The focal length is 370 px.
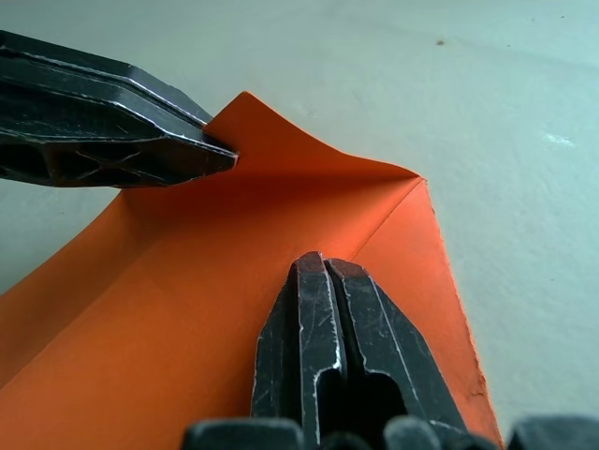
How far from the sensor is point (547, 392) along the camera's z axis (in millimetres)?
83

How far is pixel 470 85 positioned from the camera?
6.63 inches

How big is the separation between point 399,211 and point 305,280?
0.167 ft

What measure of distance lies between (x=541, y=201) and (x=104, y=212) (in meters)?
0.16

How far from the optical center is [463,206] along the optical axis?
122 millimetres

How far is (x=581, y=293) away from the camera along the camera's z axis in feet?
0.32

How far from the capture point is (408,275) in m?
0.10

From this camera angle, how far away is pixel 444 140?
0.481ft

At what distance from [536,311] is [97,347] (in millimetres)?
122

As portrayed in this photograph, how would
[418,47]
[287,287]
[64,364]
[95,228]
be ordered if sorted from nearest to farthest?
[287,287], [64,364], [95,228], [418,47]

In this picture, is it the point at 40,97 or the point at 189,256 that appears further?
the point at 189,256

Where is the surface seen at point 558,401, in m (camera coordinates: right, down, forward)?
(0.059, 0.041, 0.082)

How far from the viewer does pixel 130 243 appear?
0.13m

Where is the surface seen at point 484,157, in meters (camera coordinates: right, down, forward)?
(0.070, -0.024, 0.137)

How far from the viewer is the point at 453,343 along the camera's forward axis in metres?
0.09

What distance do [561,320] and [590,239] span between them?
0.03m

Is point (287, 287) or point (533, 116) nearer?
point (287, 287)

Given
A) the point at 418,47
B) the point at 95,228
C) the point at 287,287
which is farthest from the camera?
the point at 418,47

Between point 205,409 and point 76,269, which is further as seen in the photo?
point 76,269

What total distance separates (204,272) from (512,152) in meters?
0.12

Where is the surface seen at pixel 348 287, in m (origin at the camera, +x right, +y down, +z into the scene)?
(0.010, 0.013, 0.075)

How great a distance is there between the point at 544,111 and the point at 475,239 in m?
0.08

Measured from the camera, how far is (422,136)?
0.15 m
